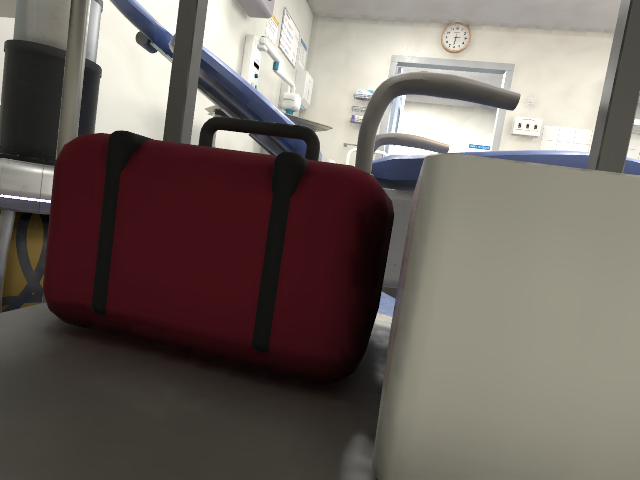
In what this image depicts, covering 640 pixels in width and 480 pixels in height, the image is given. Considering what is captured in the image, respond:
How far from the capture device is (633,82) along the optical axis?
376mm

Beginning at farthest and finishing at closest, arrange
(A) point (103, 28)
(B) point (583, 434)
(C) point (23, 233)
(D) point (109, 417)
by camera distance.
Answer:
1. (A) point (103, 28)
2. (C) point (23, 233)
3. (D) point (109, 417)
4. (B) point (583, 434)

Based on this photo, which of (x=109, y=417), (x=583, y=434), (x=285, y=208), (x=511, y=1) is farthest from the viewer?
(x=511, y=1)

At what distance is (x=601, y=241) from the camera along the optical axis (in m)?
0.156

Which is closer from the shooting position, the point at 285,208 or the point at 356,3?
the point at 285,208

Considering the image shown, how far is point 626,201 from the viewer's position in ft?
0.503

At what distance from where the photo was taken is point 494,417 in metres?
0.167

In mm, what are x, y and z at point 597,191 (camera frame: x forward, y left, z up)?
(155, -107, 19)

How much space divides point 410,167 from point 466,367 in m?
0.715

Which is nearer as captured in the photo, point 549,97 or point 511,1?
point 511,1

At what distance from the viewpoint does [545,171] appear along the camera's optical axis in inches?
6.25

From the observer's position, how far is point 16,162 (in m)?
0.691

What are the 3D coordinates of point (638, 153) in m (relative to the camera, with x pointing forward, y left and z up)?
(3.948, -3.118, 0.847)

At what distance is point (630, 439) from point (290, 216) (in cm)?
19.0

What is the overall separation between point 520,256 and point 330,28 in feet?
16.248

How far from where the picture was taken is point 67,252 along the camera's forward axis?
28.3 centimetres

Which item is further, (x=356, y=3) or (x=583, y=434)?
(x=356, y=3)

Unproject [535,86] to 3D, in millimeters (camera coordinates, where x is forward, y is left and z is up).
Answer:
(4111, -2196, 1565)

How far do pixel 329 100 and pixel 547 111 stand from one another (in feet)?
7.439

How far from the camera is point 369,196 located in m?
0.247

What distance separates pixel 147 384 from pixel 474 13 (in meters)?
4.688

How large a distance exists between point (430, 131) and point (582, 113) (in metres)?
3.309

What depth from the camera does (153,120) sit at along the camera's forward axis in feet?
7.036
